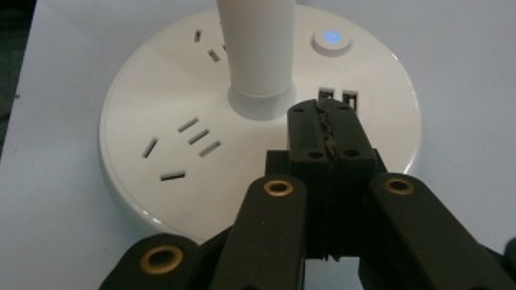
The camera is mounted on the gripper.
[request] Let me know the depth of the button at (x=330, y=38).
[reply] 14.2 centimeters.
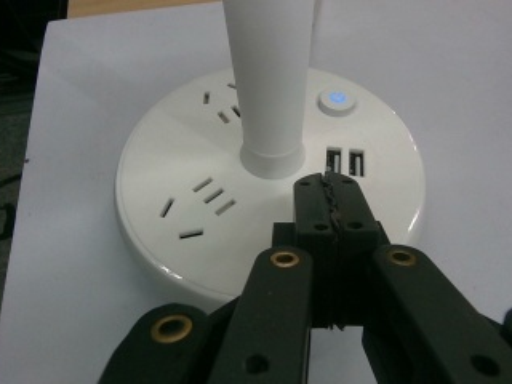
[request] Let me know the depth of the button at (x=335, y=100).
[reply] 14.2 centimeters.
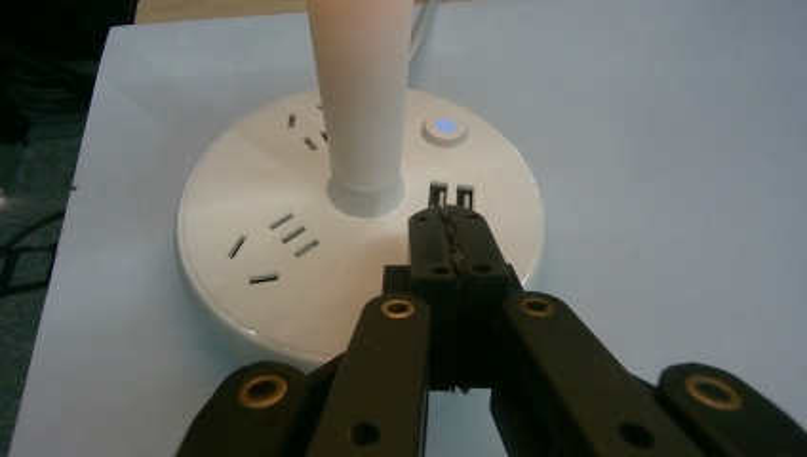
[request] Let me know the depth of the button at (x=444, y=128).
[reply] 14.5 centimeters.
